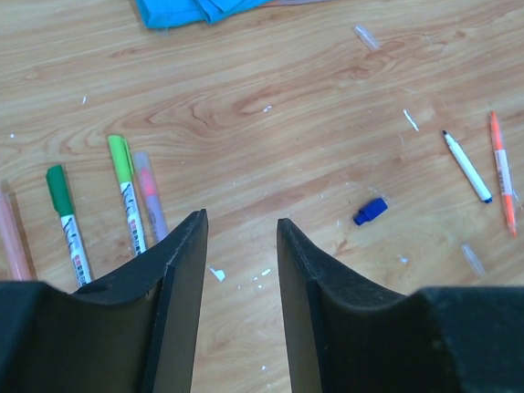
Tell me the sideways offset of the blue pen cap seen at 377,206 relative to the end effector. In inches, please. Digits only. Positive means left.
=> -4.9
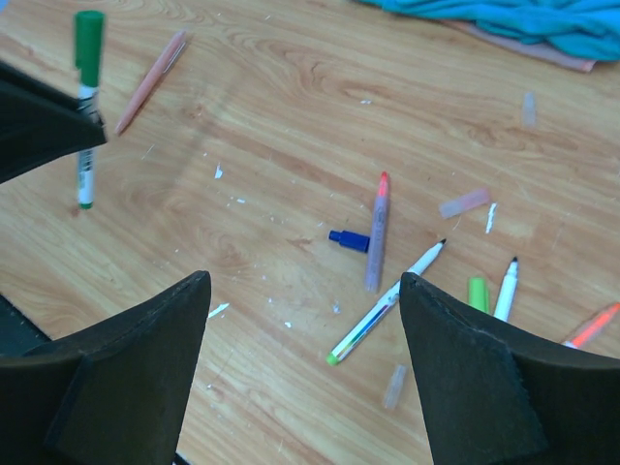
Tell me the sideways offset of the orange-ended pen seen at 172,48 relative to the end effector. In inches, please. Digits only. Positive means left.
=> 5.8
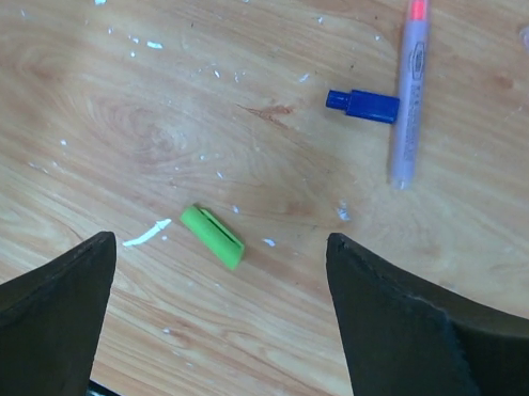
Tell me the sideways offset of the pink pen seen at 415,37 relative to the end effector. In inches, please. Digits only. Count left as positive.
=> -3.8
